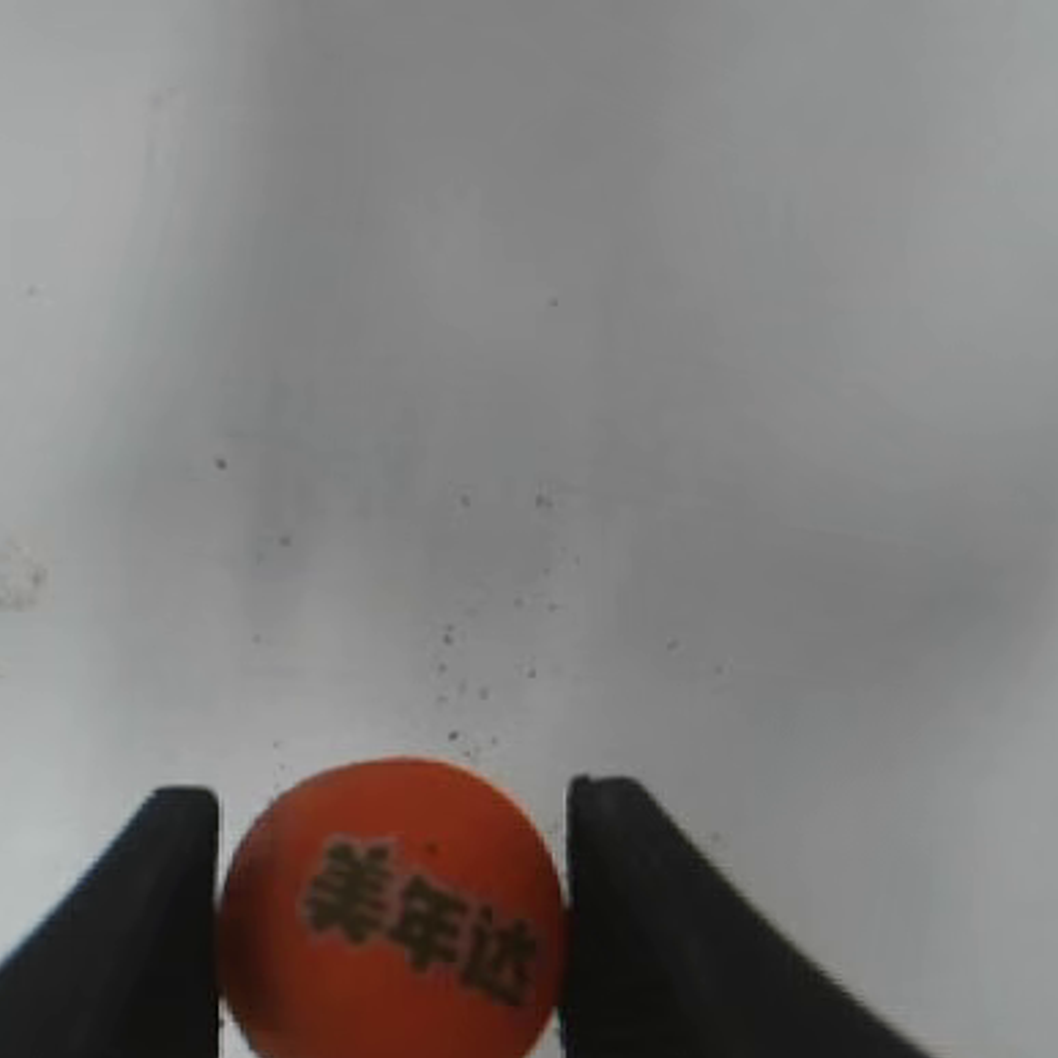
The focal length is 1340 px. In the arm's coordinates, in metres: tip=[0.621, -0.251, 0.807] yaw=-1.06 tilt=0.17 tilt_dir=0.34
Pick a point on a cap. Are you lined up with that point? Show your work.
Cap: at (392, 933)
Where the gripper would land: (400, 895)
Error right in the image ~ -0.002 m
Error up in the image ~ 0.005 m (measured parallel to the ground, though from here the point appears below the landing spot)
Image right, in the arm's axes = (cos(yaw), sin(yaw)) = (cos(-1.06), sin(-1.06)) = (0.489, -0.872)
Image up, in the arm's axes = (-sin(yaw), cos(yaw)) = (0.872, 0.489)
Move = error right * image right + error up * image up = -0.002 * (0.489, -0.872) + 0.005 * (0.872, 0.489) = (0.003, 0.004) m
Goal = tip + move = (0.621, -0.251) + (0.003, 0.004) = (0.624, -0.247) m
Length of the move = sqrt(0.003**2 + 0.004**2) = 0.005 m
Lined up (within 0.02 m)? 0.005 < 0.02, so yes
